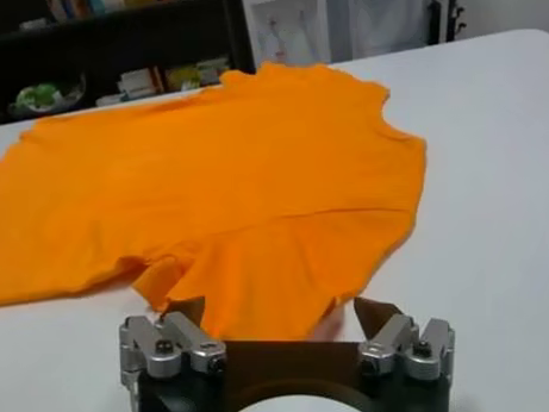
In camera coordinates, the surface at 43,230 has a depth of thirty-eight centimetres.
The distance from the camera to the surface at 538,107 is forty-one centimetres.
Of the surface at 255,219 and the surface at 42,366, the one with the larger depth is the surface at 255,219.
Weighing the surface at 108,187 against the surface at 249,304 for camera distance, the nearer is the surface at 249,304.
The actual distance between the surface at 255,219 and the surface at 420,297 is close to fourteen centimetres.
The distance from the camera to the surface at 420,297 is twenty-four centimetres.
